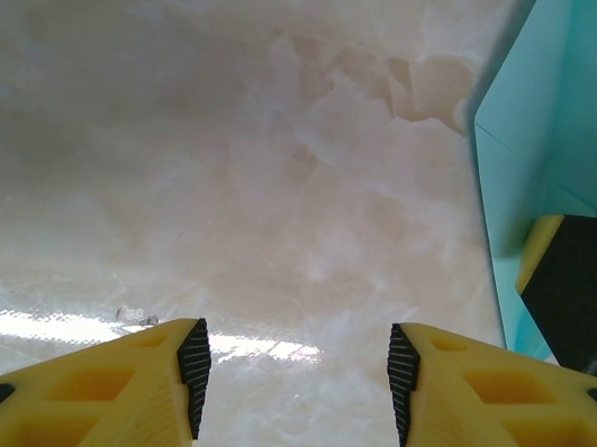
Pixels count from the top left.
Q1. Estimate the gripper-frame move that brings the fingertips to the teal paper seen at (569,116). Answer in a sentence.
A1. I can touch the teal paper seen at (569,116) with my fingertips by moving 11.8 centimeters to the right, 1.3 centimeters up and 11.6 centimeters forward.

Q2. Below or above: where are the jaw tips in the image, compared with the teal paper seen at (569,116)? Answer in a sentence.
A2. In the image, the jaw tips are below the teal paper seen at (569,116).

